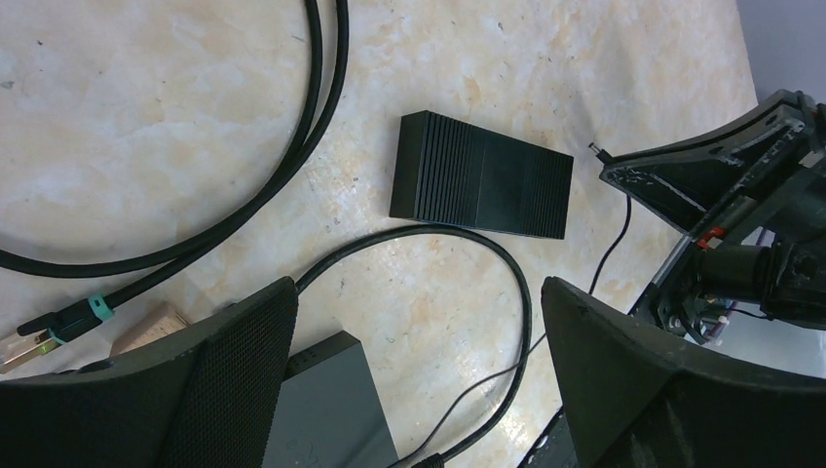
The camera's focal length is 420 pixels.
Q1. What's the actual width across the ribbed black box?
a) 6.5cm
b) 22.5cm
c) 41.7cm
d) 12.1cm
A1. a) 6.5cm

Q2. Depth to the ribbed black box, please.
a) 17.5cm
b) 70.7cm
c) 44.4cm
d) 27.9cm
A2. d) 27.9cm

